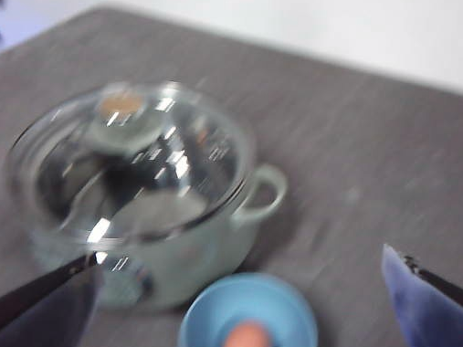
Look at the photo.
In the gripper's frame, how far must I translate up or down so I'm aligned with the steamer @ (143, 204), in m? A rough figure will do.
0.14 down

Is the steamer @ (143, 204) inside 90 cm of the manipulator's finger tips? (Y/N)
Y

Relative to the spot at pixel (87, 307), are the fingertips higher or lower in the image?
higher

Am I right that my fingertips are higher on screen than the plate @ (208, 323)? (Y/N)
Y

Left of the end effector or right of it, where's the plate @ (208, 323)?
left

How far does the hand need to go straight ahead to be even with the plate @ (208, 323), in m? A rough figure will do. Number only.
0.21

